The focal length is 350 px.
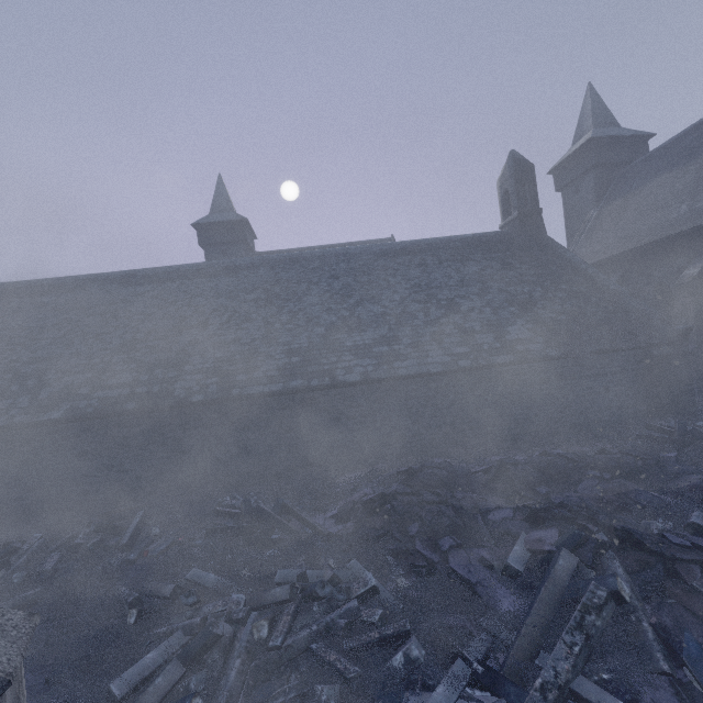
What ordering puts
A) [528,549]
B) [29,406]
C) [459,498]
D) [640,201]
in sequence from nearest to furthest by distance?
[528,549], [459,498], [29,406], [640,201]

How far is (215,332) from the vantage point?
1322 centimetres

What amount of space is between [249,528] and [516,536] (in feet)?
16.6

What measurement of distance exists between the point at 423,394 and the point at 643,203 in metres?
17.6

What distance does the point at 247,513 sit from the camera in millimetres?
7840

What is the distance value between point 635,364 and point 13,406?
66.2ft

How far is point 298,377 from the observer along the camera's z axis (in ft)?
37.1

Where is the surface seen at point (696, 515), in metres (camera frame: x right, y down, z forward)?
(5.57, 2.65, 5.67)

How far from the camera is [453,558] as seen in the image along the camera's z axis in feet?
17.2

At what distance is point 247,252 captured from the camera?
30344 millimetres

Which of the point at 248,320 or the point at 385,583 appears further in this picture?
the point at 248,320

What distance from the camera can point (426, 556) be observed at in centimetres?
545

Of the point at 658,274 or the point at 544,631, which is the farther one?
the point at 658,274

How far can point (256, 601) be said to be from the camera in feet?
16.1

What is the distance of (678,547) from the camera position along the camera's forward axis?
4840 millimetres

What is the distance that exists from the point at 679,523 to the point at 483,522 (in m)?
2.92

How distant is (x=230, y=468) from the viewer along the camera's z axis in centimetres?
1097

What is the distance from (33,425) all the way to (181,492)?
4973 millimetres

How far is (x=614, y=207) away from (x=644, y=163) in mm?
2781

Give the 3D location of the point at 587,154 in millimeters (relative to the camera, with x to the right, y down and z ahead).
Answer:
(15365, -12858, 22922)

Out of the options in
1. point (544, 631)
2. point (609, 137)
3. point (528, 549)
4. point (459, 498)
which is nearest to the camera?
point (544, 631)

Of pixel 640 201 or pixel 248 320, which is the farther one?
pixel 640 201

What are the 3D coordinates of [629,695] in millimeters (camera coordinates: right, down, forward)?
(2675, 3308, 3377)
